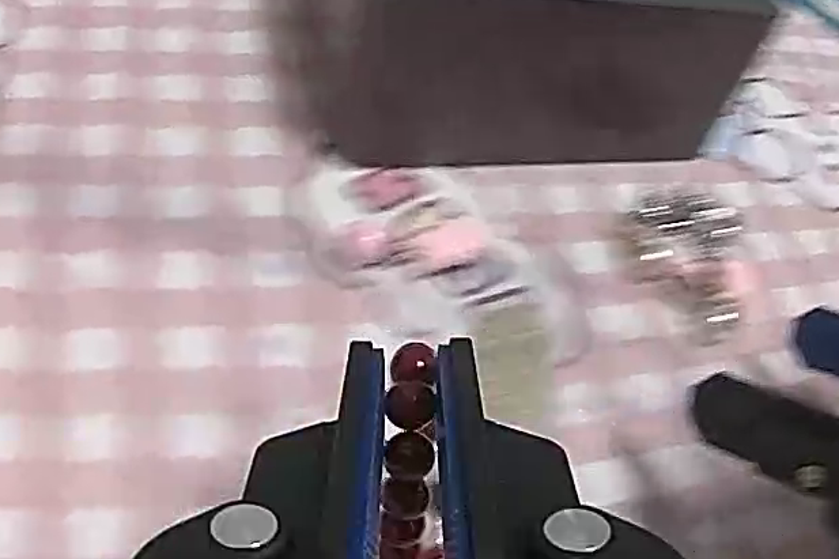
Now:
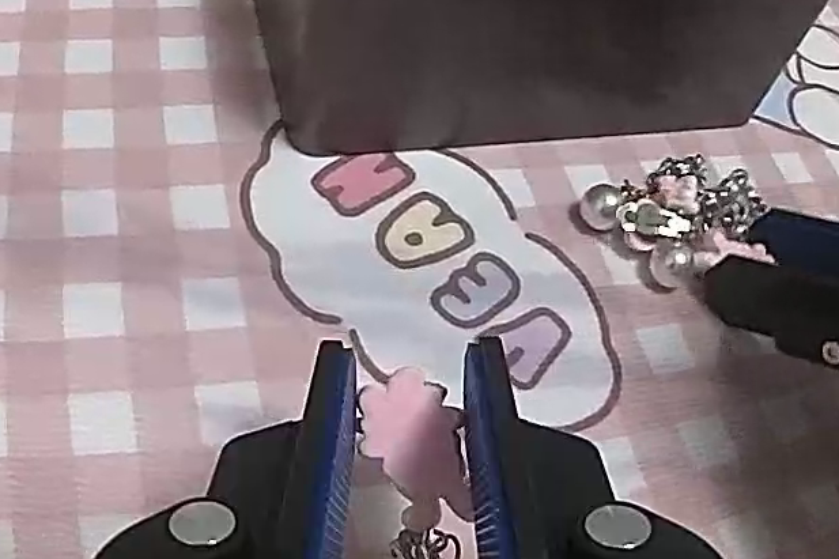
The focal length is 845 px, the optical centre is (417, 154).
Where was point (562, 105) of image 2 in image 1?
[544, 136]
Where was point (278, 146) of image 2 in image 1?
[324, 159]
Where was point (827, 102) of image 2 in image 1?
[773, 144]
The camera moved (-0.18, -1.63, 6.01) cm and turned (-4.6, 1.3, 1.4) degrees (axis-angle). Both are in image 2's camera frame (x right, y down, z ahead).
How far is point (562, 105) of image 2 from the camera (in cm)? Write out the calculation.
In image 1: (544, 136)
Lens distortion: small
Without the rotation = (544, 136) rotated by (4.6, -1.3, -1.4) degrees = (524, 65)
Parallax in y = 65 − 105 = -40 px
Pixels from centre = 65 − 154 = -89 px
Depth = (focal length × move down − pixels from centre × move ahead) / parallax = (845 × (-1.63) − (-89) × 6.01) / (-40) = (-1377.35 − (-534.89)) / (-40) = -842.46 / (-40) = 21.1 cm
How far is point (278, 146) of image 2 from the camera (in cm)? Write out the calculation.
In image 1: (324, 159)
Lens distortion: small
Without the rotation = (324, 159) rotated by (4.6, -1.3, -1.4) degrees = (304, 93)
Parallax in y = 93 − 146 = -53 px
Pixels from centre = 93 − 154 = -61 px
Depth = (focal length × move down − pixels from centre × move ahead) / parallax = (845 × (-1.63) − (-61) × 6.01) / (-53) = (-1377.35 − (-366.61)) / (-53) = -1010.74 / (-53) = 19.1 cm
